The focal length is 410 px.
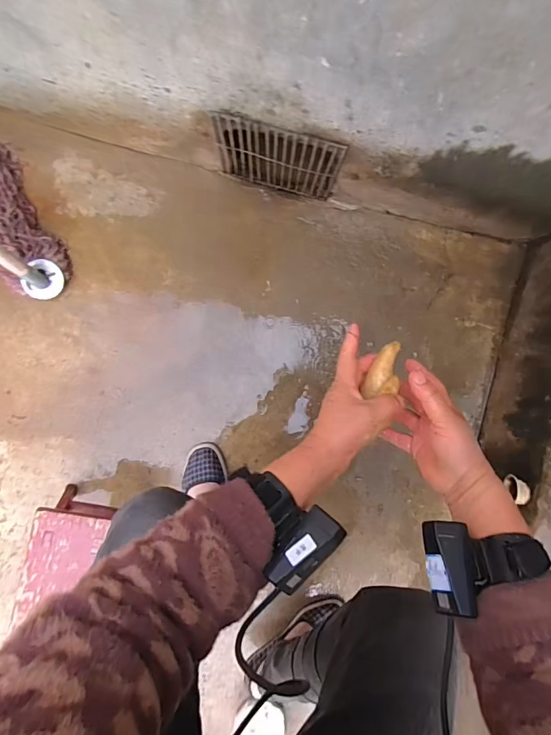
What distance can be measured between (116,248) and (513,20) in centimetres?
73.2

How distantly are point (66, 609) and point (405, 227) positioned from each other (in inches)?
33.73

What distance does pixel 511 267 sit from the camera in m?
0.853

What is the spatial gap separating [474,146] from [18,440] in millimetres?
968

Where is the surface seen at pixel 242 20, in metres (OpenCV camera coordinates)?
(-0.036, -0.398, 0.467)

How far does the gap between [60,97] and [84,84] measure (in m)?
0.076

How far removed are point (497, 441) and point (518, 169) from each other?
48.4 cm

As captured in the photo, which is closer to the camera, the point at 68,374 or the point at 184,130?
the point at 184,130

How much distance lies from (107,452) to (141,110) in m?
0.643

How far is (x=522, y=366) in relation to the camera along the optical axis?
0.772 metres

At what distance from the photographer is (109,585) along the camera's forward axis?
289 mm

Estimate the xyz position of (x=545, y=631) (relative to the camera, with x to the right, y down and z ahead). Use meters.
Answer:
(0.191, 0.186, 0.281)

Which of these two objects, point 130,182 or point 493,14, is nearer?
point 493,14

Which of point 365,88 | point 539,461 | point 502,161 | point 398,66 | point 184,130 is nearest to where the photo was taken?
point 398,66

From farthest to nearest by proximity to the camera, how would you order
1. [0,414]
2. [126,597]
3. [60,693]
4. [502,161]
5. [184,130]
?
[0,414], [184,130], [502,161], [126,597], [60,693]

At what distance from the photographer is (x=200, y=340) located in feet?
2.873

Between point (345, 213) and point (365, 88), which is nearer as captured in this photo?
point (365, 88)

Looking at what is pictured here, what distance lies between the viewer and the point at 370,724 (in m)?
0.454

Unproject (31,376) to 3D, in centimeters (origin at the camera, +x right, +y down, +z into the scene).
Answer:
(-48.5, 1.8, 84.5)

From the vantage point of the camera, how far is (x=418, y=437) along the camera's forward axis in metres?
0.436

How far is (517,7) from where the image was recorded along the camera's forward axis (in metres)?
0.375

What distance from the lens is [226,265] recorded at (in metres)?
0.870

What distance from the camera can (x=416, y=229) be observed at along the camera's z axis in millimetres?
867
